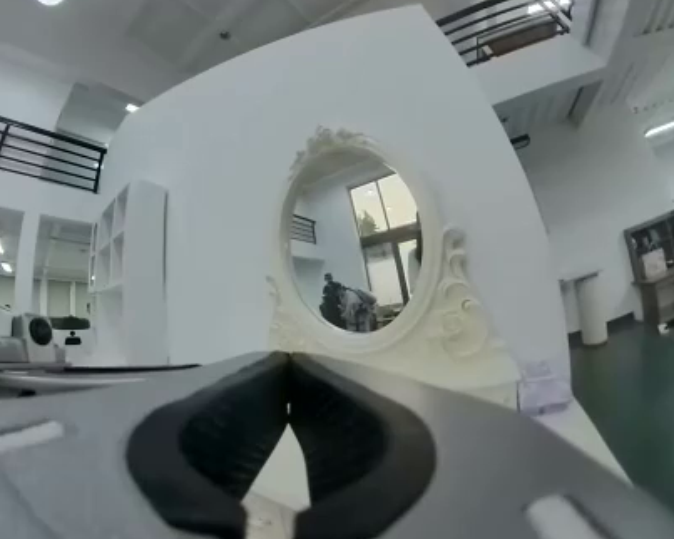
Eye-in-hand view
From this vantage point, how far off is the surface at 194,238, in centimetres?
About 116.8 cm.
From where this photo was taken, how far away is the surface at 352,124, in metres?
About 0.791 m from the camera.
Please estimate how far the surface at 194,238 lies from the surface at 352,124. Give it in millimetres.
953 mm
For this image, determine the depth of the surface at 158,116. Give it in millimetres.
The camera is 1638 mm from the surface at 158,116.
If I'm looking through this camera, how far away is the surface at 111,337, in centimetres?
125.0 cm from the camera.
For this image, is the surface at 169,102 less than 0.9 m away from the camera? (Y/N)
N
